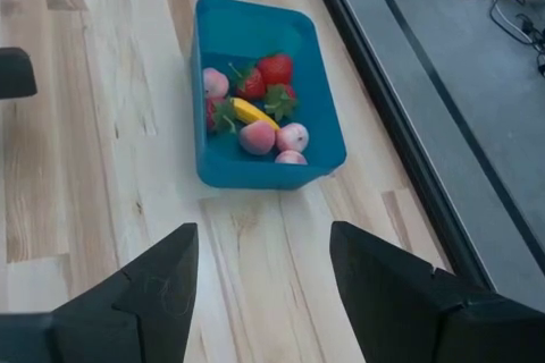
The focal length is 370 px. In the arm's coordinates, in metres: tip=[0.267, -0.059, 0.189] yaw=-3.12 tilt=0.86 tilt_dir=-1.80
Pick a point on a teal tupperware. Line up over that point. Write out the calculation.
Teal tupperware: pixel (258, 96)
Spot straight below the gripper: (169, 310)
Error right in the image ~ 0.075 m
Error up in the image ~ 0.215 m
Image right, in the arm's axes = (cos(yaw), sin(yaw)) = (cos(-3.12), sin(-3.12)) = (-1.000, -0.022)
Image up, in the arm's axes = (-sin(yaw), cos(yaw)) = (0.022, -1.000)
Move = error right * image right + error up * image up = 0.075 * (-1.000, -0.022) + 0.215 * (0.022, -1.000) = (-0.070, -0.217) m
New position = tip + move = (0.267, -0.059) + (-0.070, -0.217) = (0.197, -0.276) m
Length of the move = sqrt((-0.070)**2 + (-0.217)**2) = 0.228 m
Already lined up (within 0.02 m)? 0.228 >= 0.02, so no
